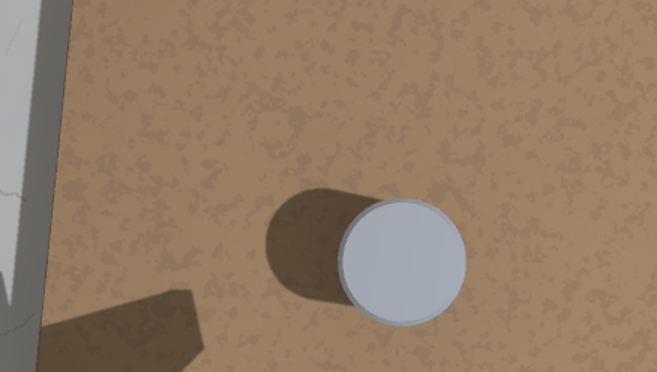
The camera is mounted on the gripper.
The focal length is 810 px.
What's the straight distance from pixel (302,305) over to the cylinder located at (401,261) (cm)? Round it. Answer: 5
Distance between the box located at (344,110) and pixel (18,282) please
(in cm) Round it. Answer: 14
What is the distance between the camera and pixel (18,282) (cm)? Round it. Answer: 30
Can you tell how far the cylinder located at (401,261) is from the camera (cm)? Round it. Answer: 21
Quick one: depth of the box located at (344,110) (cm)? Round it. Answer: 26
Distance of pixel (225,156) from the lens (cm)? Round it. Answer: 26
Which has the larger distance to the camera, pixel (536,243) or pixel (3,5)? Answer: pixel (3,5)
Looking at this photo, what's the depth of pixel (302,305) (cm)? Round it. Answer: 25
